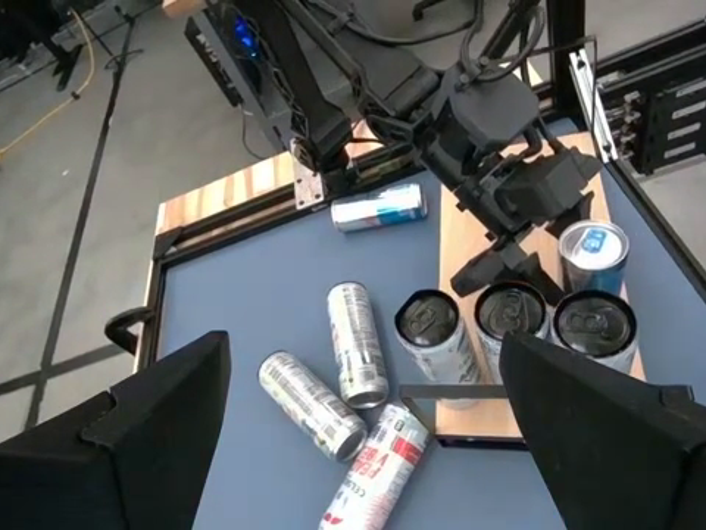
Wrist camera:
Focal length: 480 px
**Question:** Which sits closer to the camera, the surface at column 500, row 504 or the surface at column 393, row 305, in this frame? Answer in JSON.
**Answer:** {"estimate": "surface at column 500, row 504"}

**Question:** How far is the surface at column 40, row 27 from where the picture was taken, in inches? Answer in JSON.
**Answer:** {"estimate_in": 142.7}

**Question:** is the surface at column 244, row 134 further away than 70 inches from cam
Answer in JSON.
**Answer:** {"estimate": true}

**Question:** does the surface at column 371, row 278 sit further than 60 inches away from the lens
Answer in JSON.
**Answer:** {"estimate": false}

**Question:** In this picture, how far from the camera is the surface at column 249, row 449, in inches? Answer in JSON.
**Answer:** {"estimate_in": 23.9}

